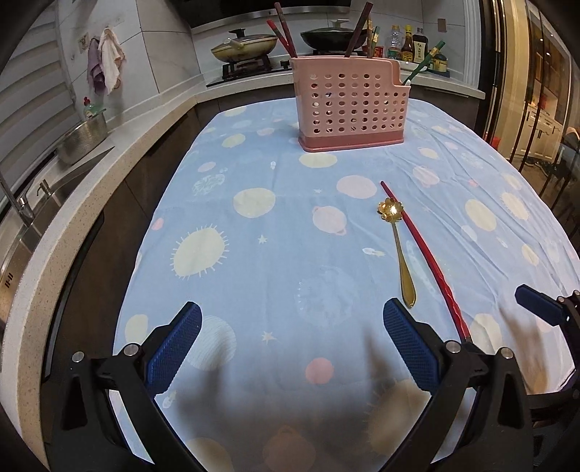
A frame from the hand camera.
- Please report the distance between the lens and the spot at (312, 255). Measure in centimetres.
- Maybe 20.0cm.
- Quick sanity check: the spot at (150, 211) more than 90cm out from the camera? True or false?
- False.
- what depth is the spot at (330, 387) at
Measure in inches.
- I'd say 4.9in.
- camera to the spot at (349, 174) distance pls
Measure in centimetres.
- Maybe 27.7cm.
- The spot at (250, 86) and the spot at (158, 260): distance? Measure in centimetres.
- Looks like 72.4cm.
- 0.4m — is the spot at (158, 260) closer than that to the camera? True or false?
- True.
